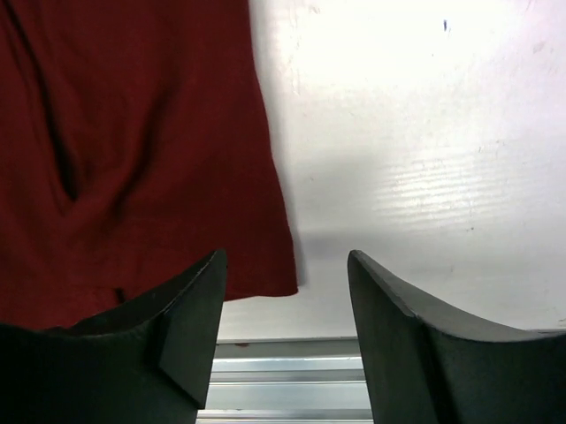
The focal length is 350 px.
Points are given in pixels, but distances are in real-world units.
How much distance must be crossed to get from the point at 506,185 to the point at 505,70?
5.5 cm

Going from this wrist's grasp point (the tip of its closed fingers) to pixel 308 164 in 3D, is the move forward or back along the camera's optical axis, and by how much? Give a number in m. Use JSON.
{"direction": "forward", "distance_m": 0.033}

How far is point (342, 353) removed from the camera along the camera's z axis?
212mm

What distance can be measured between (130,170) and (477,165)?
0.178 meters

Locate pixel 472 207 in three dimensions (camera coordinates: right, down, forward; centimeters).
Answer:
(9.4, -0.5, 17.9)

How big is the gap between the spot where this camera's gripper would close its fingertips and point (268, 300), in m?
0.068

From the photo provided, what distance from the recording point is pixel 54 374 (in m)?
0.047

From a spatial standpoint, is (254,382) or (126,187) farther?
(254,382)

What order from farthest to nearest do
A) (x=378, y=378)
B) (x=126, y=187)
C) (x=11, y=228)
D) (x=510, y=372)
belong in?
(x=11, y=228) > (x=126, y=187) > (x=378, y=378) > (x=510, y=372)

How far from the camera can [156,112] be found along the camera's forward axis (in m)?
0.177

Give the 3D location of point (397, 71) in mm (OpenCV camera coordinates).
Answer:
(51, -70, 166)

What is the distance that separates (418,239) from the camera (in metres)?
0.187

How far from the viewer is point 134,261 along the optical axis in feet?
0.673

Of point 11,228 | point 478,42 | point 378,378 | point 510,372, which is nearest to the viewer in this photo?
point 510,372

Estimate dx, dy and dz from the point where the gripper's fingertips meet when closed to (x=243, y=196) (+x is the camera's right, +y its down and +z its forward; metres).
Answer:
(-0.023, -0.029, 0.036)

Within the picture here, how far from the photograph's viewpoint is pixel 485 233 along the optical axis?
0.182 metres

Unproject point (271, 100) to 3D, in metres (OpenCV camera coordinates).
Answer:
(-0.009, -0.059, 0.176)

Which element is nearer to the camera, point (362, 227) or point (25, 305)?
point (362, 227)

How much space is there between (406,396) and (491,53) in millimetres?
157

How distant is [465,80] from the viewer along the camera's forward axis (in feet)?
0.536

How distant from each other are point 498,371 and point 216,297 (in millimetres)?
99

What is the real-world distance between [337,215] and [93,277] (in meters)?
0.151

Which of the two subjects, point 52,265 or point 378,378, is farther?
point 52,265

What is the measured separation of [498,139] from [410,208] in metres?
0.053

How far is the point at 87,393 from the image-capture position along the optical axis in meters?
0.055

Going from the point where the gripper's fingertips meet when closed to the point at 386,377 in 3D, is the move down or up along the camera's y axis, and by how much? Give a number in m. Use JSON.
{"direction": "down", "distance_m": 0.026}

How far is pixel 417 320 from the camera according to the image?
0.250 ft
